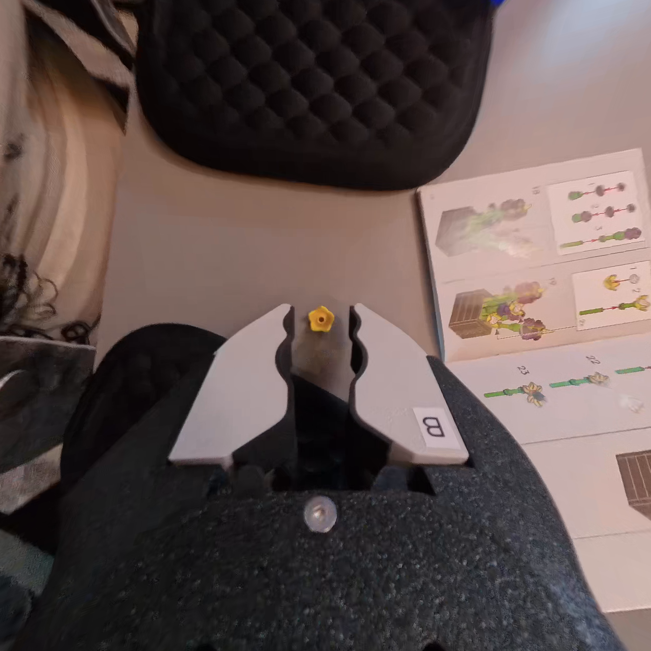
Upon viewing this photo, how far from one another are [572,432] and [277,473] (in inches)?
5.51

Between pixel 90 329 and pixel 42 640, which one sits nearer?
pixel 42 640

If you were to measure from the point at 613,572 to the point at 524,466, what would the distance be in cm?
8.3

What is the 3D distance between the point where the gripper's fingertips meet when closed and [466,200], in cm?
10.0

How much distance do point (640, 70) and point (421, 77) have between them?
0.408ft

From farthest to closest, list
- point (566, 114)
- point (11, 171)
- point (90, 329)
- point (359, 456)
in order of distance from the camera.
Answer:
1. point (90, 329)
2. point (566, 114)
3. point (11, 171)
4. point (359, 456)

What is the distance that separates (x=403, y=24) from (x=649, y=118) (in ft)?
0.468

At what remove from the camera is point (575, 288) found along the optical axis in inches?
5.87

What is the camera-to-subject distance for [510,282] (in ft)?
0.493

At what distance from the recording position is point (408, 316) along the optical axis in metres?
0.158

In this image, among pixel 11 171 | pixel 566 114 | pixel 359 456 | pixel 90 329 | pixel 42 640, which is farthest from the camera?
pixel 90 329

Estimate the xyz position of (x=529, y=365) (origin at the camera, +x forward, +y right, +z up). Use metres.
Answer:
(0.147, 0.110, -0.021)

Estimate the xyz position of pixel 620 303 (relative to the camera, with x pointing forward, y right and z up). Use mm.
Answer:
(148, 160, 12)

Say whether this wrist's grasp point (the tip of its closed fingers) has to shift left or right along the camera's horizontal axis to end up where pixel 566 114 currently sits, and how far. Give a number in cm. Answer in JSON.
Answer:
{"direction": "right", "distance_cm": 13.4}

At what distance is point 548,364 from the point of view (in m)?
0.145

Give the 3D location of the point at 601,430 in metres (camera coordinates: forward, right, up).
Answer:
(0.121, 0.122, -0.046)

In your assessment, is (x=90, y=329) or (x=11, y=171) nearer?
(x=11, y=171)

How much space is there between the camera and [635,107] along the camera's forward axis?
0.148 m

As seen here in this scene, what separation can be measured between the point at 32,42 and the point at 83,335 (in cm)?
15.1

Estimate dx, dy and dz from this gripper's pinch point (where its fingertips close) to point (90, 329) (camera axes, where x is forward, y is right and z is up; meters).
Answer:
(0.032, -0.150, -0.011)

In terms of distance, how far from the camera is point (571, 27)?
148 mm

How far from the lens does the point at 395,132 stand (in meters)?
0.136

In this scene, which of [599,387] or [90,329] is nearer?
[599,387]

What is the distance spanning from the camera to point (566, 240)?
149 millimetres

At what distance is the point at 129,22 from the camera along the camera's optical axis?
16.5 centimetres

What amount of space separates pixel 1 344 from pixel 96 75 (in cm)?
16.6

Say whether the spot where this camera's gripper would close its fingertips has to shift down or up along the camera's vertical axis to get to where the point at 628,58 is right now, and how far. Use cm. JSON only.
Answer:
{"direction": "up", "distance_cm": 13.6}
